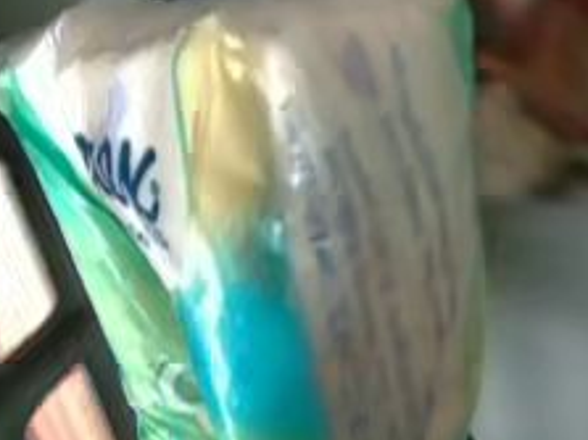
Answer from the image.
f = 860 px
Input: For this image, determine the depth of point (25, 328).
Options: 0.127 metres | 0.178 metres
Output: 0.127 metres
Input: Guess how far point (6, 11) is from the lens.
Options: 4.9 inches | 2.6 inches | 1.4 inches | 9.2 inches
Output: 4.9 inches
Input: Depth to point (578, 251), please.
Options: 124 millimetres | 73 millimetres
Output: 124 millimetres
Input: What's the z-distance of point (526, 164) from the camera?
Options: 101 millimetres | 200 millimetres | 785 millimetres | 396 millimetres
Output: 101 millimetres
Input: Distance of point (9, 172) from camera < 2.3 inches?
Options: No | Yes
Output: No
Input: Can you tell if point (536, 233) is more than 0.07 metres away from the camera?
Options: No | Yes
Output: Yes
